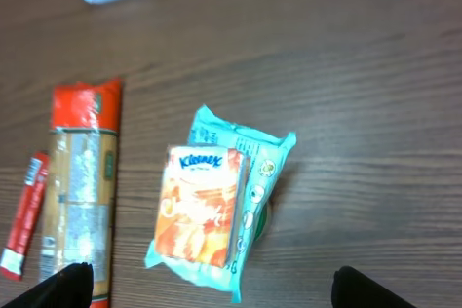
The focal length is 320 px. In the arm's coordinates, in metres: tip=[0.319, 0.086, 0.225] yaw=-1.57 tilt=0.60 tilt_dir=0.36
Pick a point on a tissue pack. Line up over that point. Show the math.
Tissue pack: pixel (201, 211)
Spot straight below the gripper: (261, 235)
Offset right in the picture ~ -0.033 m
Offset up in the picture ~ 0.019 m
Picture right, in the arm's axes = (cos(yaw), sin(yaw)) = (cos(-1.57), sin(-1.57)) = (0.001, -1.000)
Picture up, in the arm's axes = (-sin(yaw), cos(yaw)) = (1.000, 0.001)
Move = offset right * picture right + offset up * picture up = -0.033 * (0.001, -1.000) + 0.019 * (1.000, 0.001) = (0.019, 0.033) m
New position = tip + move = (0.319, 0.086) + (0.019, 0.033) = (0.338, 0.119) m
Length of the move = sqrt(0.019**2 + 0.033**2) = 0.038 m
Lined up before moving (within 0.02 m)? 0.038 >= 0.02, so no
